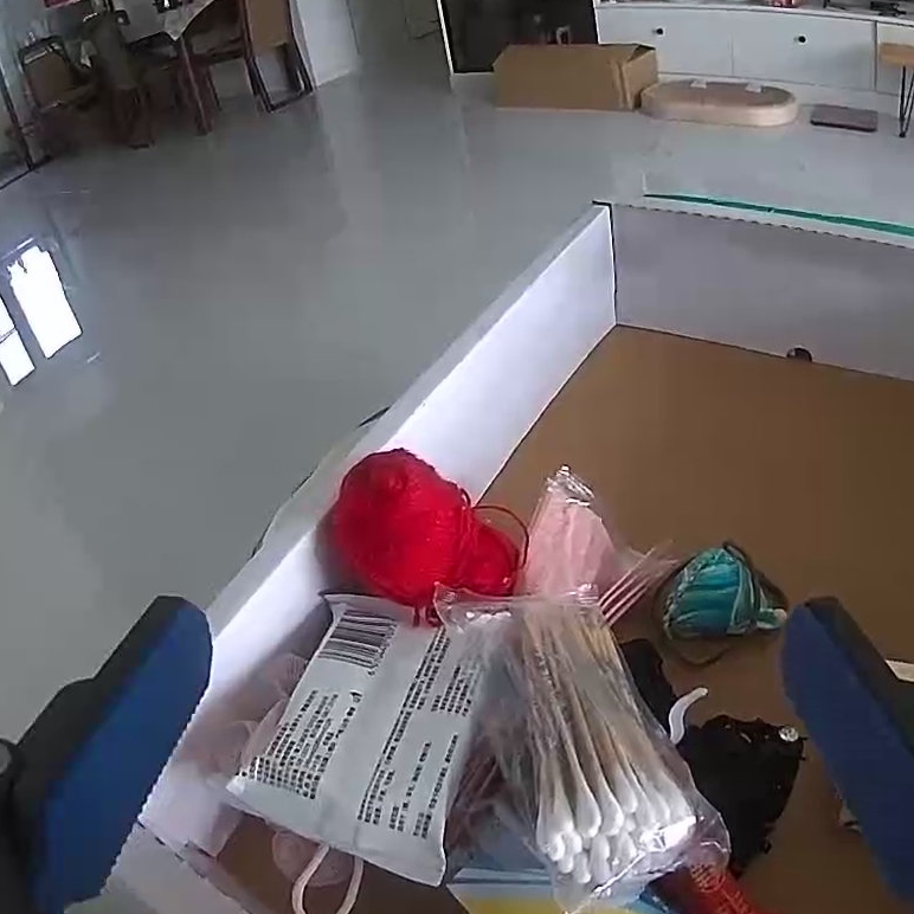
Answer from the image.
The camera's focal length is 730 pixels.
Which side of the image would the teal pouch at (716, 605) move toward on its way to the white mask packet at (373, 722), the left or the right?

left

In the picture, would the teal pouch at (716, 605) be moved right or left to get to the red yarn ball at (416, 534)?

left

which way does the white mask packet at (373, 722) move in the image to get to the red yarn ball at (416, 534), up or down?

up

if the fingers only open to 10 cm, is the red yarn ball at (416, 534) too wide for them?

nope

